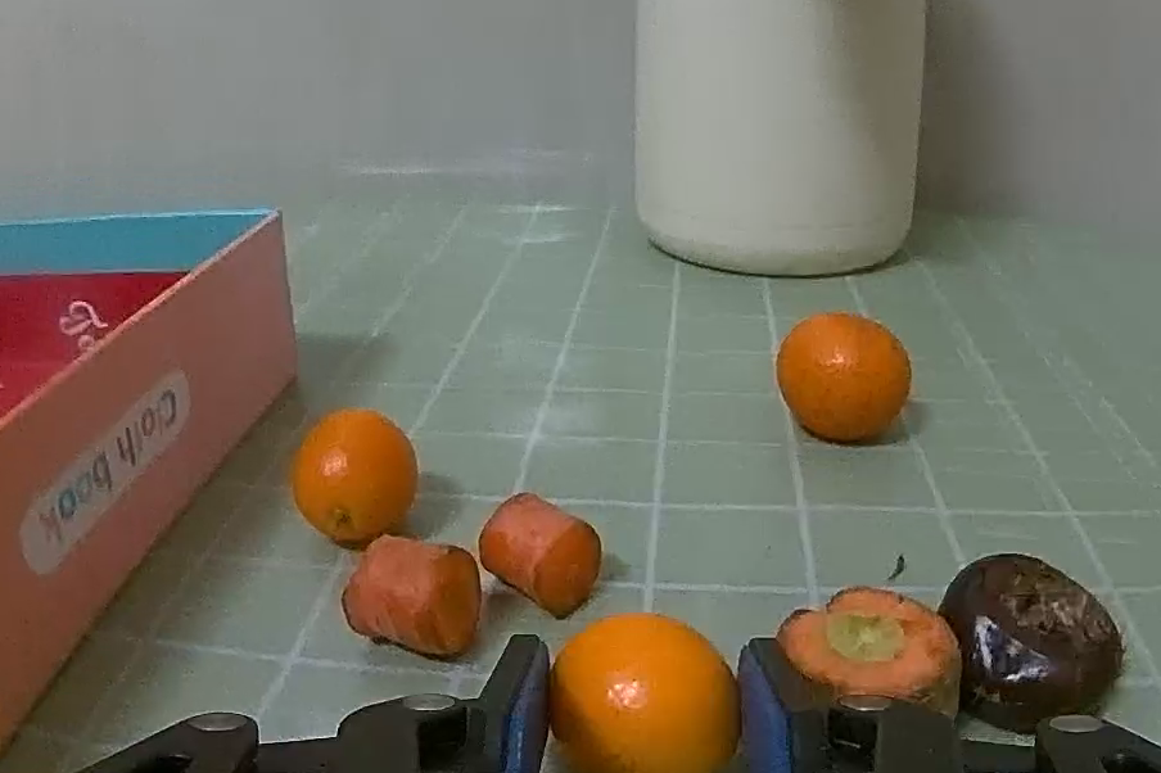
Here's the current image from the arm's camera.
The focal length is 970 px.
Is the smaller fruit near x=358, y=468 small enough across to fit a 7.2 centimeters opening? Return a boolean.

true

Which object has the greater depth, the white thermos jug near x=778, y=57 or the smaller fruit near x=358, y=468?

the white thermos jug

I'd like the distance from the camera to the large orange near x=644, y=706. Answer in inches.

about 5.7 inches

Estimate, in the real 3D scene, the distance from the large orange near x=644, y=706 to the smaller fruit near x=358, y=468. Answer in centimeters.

about 10.4 centimeters

